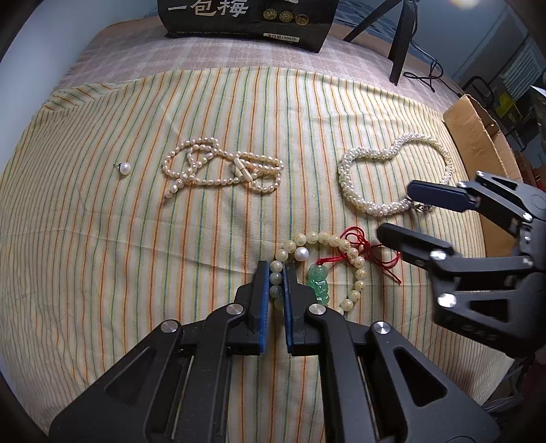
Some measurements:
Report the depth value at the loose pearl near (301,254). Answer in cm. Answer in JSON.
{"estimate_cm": 12.1}
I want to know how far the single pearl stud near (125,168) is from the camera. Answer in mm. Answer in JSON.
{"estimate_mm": 114}
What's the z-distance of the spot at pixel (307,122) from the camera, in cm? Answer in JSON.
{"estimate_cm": 15.7}
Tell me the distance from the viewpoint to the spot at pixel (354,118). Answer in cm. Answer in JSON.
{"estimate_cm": 16.9}
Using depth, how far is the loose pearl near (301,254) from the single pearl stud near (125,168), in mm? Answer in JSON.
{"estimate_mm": 128}
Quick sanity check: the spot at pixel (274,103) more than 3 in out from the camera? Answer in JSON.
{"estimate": true}
